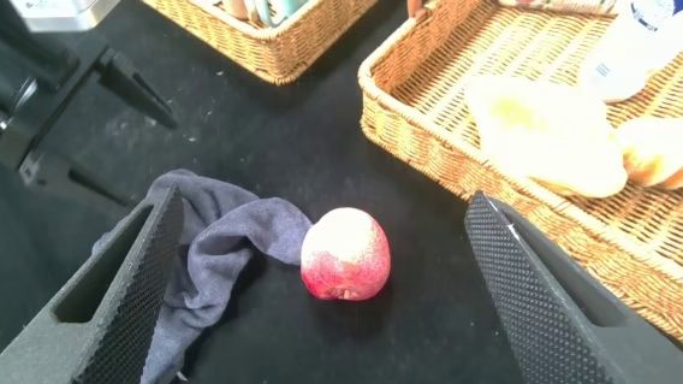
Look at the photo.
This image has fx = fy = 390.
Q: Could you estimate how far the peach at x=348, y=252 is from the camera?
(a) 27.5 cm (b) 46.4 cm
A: a
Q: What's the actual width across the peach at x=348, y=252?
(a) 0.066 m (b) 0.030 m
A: a
